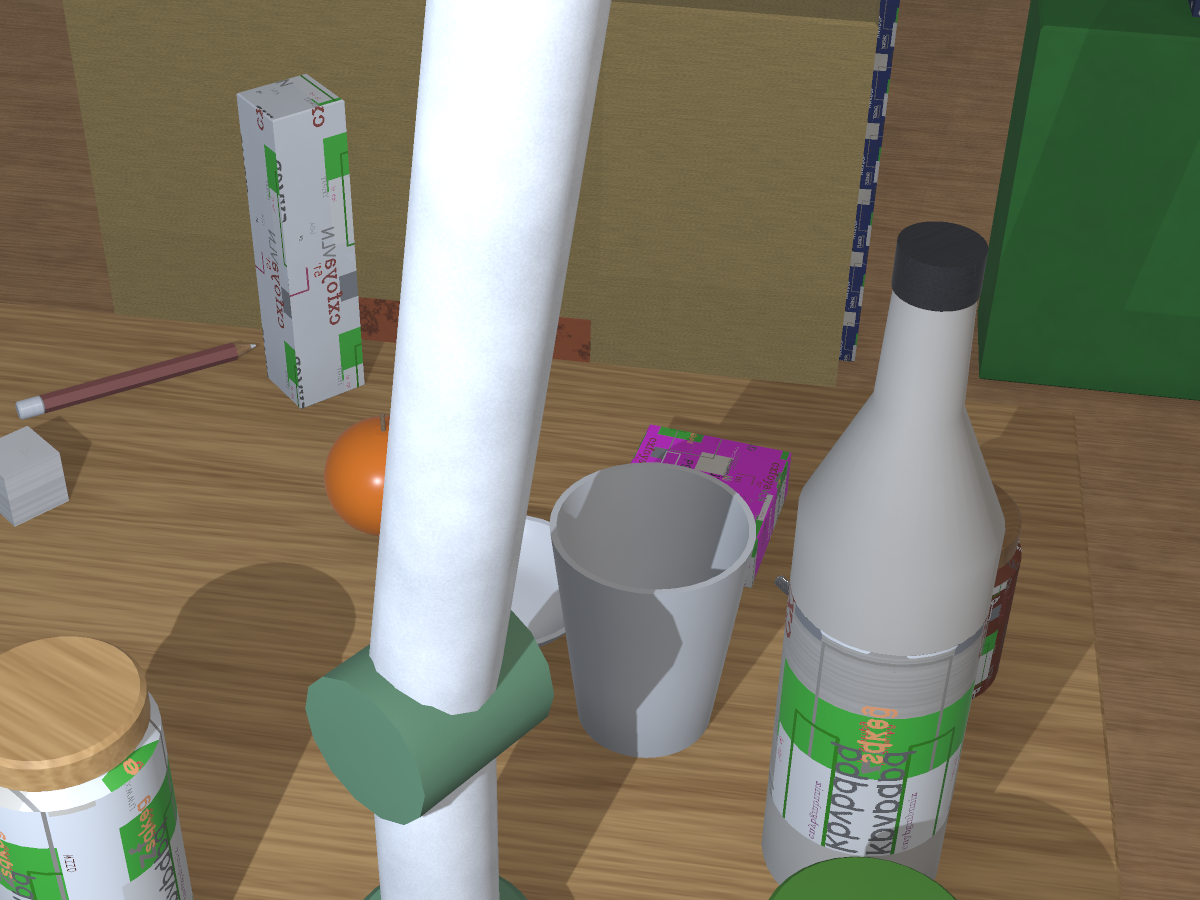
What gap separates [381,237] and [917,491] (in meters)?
1.550

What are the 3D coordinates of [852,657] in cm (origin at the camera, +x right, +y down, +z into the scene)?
(9.3, 7.6, 66.9)

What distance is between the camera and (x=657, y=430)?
38.36 inches

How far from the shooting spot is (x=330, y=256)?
98.9cm

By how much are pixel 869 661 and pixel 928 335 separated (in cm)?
13.1

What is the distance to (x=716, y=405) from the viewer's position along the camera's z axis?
1.043 m

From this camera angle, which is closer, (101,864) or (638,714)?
(101,864)

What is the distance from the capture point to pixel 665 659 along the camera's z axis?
776 millimetres

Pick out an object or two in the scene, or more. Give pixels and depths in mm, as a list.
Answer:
- bottle (889, 589): 644 mm
- cup (649, 635): 764 mm

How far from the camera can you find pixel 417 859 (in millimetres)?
642

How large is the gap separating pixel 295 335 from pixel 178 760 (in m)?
0.276

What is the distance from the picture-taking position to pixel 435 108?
446 mm

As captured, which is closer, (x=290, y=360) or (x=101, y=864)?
(x=101, y=864)

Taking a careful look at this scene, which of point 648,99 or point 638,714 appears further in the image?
point 648,99

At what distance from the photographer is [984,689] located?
0.852 m

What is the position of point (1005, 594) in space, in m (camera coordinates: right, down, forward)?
(0.182, 0.065, 0.817)

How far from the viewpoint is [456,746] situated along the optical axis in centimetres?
59.7

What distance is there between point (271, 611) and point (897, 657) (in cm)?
35.8
